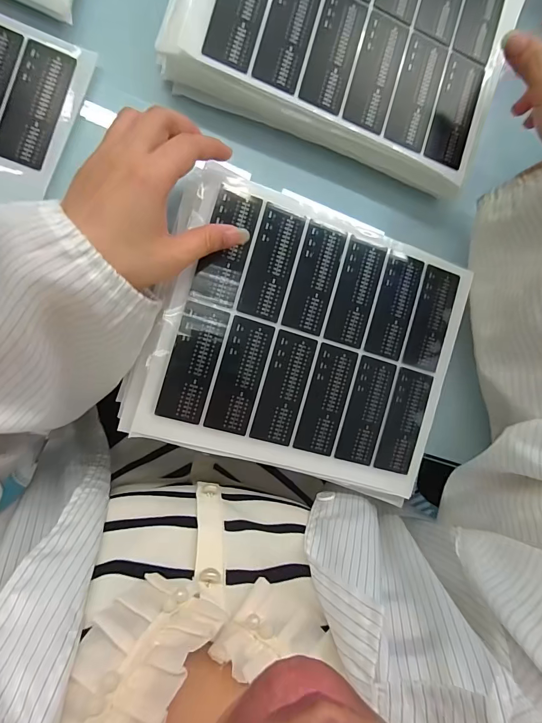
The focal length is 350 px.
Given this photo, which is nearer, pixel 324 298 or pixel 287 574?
pixel 287 574

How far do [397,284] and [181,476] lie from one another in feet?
0.932

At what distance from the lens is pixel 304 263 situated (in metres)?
0.297

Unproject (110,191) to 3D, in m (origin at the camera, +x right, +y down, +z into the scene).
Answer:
(-0.095, -0.101, 0.209)

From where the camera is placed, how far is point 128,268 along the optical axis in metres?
0.216

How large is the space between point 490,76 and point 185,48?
264 mm

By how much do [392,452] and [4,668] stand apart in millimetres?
285

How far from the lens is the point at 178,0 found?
0.856ft

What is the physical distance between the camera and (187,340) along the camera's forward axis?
0.912 feet

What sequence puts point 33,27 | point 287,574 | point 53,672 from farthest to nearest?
1. point 33,27
2. point 287,574
3. point 53,672

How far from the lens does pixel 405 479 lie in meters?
0.323

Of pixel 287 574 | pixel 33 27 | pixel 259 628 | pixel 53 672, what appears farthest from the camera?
pixel 33 27

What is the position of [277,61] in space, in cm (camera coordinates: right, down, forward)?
(0.5, -23.2, 27.3)

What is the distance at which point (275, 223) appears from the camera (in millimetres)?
291

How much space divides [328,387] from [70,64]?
329mm

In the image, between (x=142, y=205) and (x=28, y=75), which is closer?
(x=142, y=205)

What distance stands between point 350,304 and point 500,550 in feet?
0.701

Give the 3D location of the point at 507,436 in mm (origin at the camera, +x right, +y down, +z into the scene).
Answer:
(189, 60, 283)

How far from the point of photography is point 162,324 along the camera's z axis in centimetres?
27.4

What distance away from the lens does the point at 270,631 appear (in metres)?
0.206

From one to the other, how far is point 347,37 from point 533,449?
0.357m

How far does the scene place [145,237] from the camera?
0.722 feet

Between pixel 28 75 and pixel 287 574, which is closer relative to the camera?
pixel 287 574
